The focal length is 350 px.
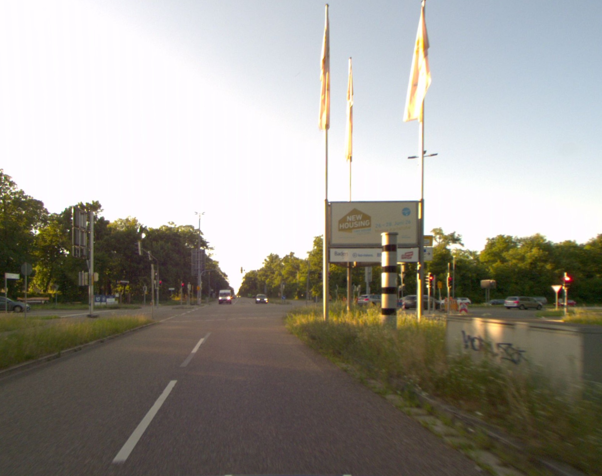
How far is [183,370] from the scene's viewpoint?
704 cm

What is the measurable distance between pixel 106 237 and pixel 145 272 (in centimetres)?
888

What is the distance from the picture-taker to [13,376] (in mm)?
5879

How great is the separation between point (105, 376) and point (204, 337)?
6.54 metres

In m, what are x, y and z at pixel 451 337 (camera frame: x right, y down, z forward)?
(2.29, 1.58, 5.91)

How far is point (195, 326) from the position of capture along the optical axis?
1688 cm

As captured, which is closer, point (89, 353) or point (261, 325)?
point (89, 353)

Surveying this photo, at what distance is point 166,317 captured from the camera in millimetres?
23538

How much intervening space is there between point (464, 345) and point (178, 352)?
7.11 meters

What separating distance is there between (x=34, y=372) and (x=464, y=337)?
851 cm

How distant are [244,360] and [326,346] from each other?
1964mm

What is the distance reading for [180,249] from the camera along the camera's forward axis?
7607cm

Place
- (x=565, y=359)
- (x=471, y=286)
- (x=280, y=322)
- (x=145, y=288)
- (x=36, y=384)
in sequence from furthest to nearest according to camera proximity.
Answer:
(x=471, y=286) > (x=145, y=288) > (x=280, y=322) > (x=36, y=384) > (x=565, y=359)

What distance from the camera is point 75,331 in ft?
31.3

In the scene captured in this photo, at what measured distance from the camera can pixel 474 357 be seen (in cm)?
538

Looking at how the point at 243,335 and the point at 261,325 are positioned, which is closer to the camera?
the point at 243,335

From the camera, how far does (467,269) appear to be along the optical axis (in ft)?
290

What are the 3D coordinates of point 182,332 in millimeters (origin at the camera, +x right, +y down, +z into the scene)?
(-5099, 4013, 14074)

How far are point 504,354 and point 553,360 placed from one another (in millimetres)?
656

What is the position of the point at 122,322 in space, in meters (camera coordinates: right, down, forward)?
(-7.77, 3.58, 13.81)

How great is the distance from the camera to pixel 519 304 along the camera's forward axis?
168 ft

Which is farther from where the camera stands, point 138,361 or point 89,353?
point 89,353

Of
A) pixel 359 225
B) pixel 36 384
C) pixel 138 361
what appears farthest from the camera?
pixel 359 225
